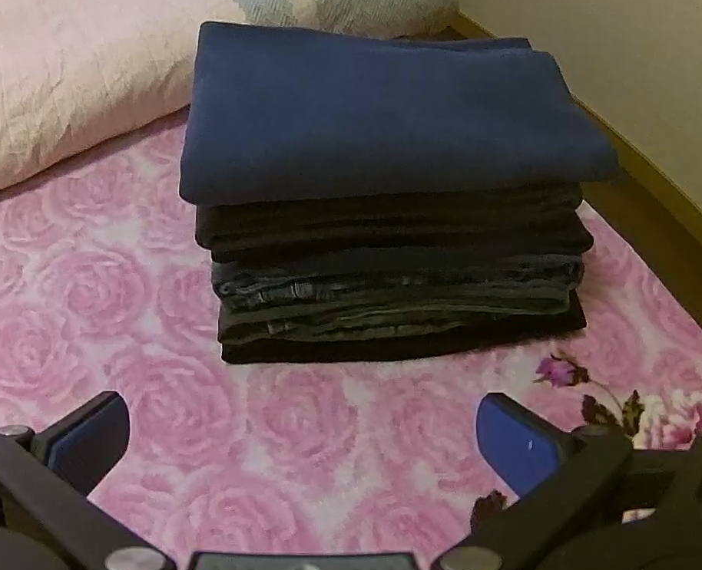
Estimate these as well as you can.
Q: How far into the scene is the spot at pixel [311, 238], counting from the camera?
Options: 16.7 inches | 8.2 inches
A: 16.7 inches
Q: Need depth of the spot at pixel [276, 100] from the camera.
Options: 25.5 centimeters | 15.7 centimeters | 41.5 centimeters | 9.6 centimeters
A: 41.5 centimeters
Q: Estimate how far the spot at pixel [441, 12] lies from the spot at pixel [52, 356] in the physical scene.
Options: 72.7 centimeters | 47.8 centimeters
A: 72.7 centimeters
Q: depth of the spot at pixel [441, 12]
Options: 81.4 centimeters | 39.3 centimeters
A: 81.4 centimeters
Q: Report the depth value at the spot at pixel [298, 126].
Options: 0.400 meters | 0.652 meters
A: 0.400 meters
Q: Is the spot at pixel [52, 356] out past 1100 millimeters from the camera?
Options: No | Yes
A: No
